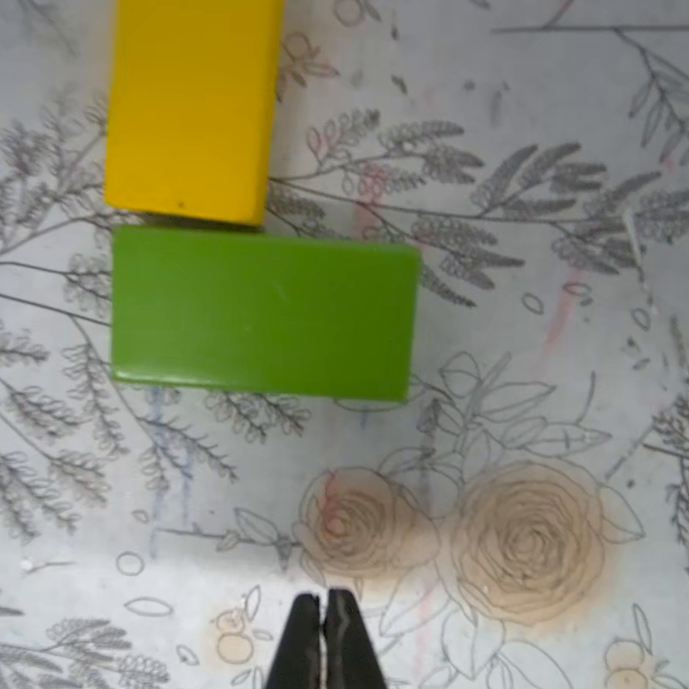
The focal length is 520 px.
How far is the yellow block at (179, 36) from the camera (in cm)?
9.6
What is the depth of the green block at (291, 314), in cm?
10.2
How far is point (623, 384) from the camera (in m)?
0.119
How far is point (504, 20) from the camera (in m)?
0.109
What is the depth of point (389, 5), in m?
0.109
